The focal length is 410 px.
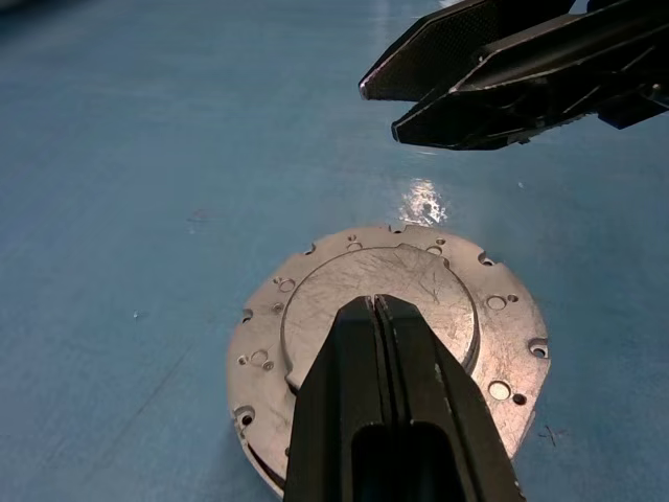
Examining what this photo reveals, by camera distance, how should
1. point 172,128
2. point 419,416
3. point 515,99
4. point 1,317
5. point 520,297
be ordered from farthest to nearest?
point 172,128 > point 1,317 > point 520,297 > point 515,99 > point 419,416

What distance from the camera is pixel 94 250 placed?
20.5 cm

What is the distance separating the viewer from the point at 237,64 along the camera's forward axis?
33.0cm

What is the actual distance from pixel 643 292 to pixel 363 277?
5.65 inches

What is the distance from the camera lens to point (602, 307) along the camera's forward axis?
0.178 meters

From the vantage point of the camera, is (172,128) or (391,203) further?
(172,128)

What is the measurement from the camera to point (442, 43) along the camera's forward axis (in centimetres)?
12.4

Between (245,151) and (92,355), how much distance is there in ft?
0.474

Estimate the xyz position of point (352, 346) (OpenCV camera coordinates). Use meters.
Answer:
(0.003, 0.017, 0.074)

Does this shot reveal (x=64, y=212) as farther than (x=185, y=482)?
Yes

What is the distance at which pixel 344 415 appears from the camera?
62 millimetres

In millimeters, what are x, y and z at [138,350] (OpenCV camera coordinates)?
(-81, 40, 169)

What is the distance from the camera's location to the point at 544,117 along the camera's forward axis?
0.322 ft

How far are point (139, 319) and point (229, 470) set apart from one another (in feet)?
0.255

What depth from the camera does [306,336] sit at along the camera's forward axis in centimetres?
11.3

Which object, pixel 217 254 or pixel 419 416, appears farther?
pixel 217 254

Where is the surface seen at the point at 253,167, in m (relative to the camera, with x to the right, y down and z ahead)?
(-0.048, -0.052, 0.245)

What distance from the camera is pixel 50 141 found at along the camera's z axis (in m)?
0.268

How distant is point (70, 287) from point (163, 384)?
74mm

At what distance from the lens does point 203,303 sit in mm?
184

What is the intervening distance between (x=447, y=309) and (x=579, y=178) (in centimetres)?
17.2

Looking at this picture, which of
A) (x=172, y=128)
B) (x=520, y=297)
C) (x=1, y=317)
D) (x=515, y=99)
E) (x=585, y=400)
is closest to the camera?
(x=515, y=99)

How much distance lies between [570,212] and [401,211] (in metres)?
0.089
